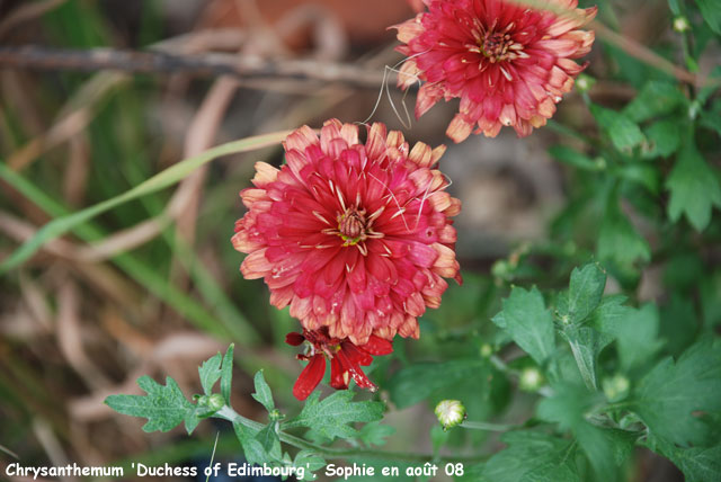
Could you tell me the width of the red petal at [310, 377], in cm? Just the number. 0.5
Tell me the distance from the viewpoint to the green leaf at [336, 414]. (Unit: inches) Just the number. 6.8
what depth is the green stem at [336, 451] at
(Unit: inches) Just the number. 7.2
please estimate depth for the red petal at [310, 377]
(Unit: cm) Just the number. 17.5
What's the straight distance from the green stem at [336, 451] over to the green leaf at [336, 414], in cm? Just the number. 1.5
